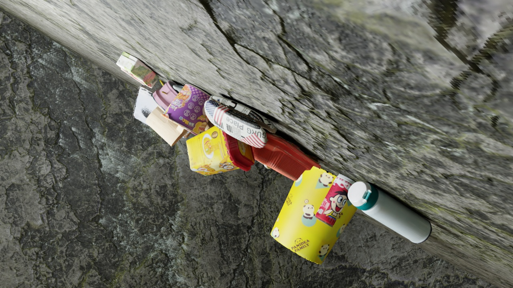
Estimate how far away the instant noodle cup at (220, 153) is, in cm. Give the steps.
Edges: (187, 150), (252, 151)
Actual size ≈ 14.6 cm
Size in pixels = √((252 - 187)² + (151 - 150)²) = 65 px
Focal length ≈ 370 px
Distance = focal length × actual size / size in pixels = 370 × 14.6 / 65 = 83.1 cm
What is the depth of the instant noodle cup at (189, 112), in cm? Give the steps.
Edges: (169, 104), (207, 128)
Actual size ≈ 10.6 cm
Size in pixels = √((207 - 169)² + (128 - 104)²) = 45 px
Distance = focal length × actual size / size in pixels = 370 × 10.6 / 45 = 87.2 cm
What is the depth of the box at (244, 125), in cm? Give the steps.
Edges: (204, 103), (267, 138)
Actual size ≈ 14.3 cm
Size in pixels = √((267 - 204)² + (138 - 103)²) = 72 px
Distance = focal length × actual size / size in pixels = 370 × 14.3 / 72 = 73.5 cm
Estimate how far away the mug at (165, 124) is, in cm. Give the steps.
Edges: (150, 112), (179, 139)
Actual size ≈ 11.3 cm
Size in pixels = √((179 - 150)² + (139 - 112)²) = 40 px
Distance = focal length × actual size / size in pixels = 370 × 11.3 / 40 = 104.5 cm
